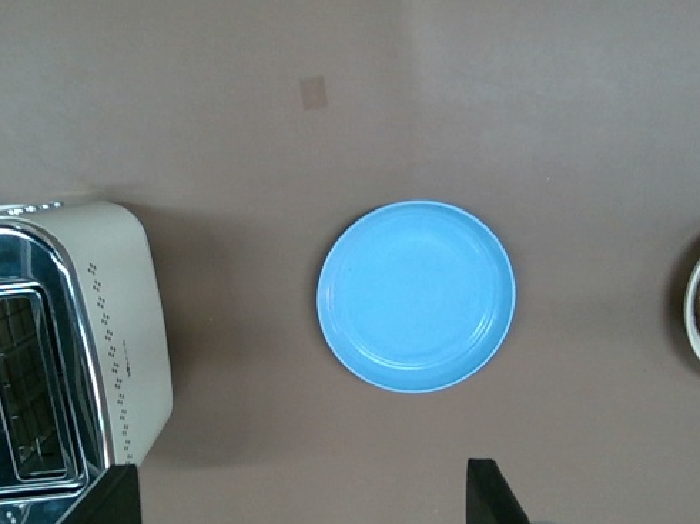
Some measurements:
Let me know whether the blue plate exceeds 0.3 m in width.
No.
What's the range from the camera to the blue plate in meters? Number only.
0.566
What distance is the toaster from the camera at in meters? Number only.
0.378
